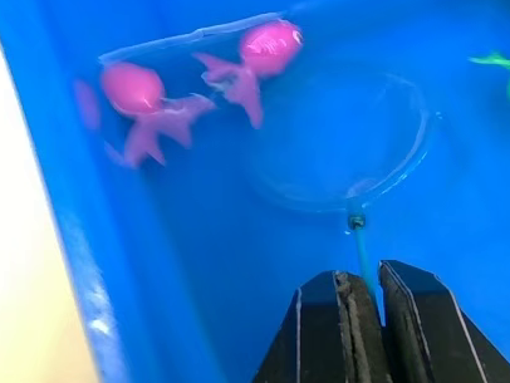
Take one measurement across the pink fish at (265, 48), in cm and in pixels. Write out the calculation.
True size ≈ 3.5 cm
Edge pixels: (224, 93), (290, 23)
Size in pixels = √((290 - 224)² + (93 - 23)²) = 96 px
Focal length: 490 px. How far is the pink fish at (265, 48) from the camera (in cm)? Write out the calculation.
Depth = focal length · true size / size in pixels = 490 · 3.5 / 96 = 17.9 cm
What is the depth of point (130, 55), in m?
0.159
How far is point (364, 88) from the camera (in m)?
0.179
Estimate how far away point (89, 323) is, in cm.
8.1
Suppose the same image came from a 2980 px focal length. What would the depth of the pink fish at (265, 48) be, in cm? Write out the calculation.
Depth = focal length · true size / size in pixels = 2980 · 3.5 / 96 = 108.6 cm
